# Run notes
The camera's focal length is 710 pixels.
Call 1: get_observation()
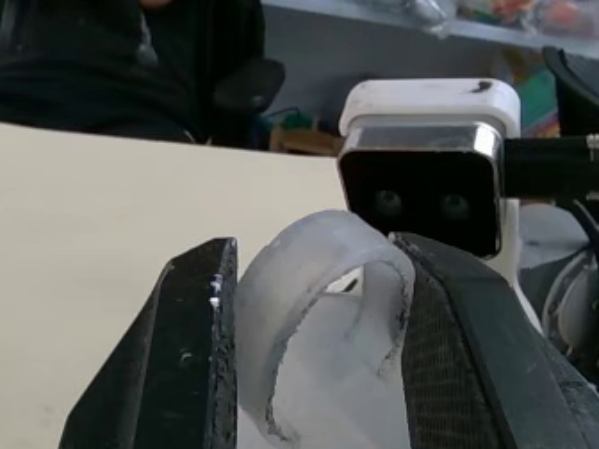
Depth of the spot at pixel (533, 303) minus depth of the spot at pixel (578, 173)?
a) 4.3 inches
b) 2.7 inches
a)
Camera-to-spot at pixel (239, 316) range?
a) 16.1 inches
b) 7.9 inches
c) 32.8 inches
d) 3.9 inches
d)
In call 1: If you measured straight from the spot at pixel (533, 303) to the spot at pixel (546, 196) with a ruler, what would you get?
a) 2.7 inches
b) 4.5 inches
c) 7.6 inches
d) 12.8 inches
b)
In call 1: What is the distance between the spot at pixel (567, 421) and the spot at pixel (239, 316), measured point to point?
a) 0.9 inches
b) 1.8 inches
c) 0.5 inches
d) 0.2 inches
b)
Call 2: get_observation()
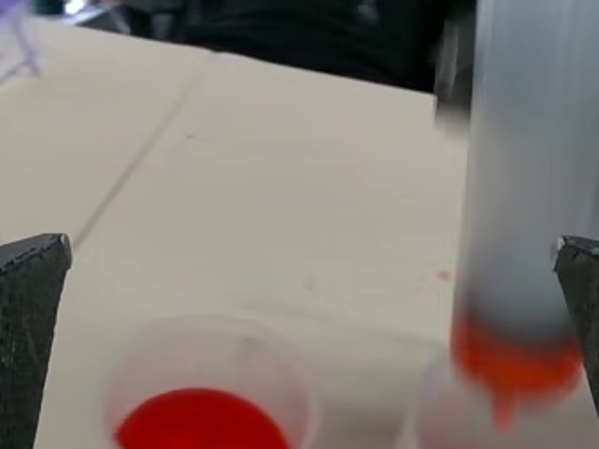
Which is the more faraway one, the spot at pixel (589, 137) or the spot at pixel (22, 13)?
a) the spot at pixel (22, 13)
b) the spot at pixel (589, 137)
a)
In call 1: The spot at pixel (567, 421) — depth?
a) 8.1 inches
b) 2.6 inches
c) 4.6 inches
b)
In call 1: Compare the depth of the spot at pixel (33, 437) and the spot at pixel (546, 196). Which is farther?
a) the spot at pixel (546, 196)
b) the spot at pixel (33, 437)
b)
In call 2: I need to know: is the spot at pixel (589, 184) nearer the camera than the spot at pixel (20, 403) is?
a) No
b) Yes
a)
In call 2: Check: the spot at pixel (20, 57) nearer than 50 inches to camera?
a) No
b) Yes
b)
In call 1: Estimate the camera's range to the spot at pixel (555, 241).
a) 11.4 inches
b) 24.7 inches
a)
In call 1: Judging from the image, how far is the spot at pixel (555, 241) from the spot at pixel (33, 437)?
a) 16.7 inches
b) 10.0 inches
b)
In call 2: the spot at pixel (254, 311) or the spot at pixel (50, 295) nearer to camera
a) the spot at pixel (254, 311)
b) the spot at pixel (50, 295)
b)
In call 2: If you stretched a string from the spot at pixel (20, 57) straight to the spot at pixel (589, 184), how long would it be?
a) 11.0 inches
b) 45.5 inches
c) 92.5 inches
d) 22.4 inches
d)
